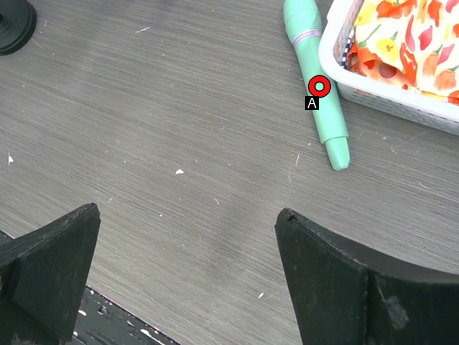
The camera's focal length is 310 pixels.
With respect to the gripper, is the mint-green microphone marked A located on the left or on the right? right
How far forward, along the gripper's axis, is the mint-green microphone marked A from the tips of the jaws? 23.7 cm
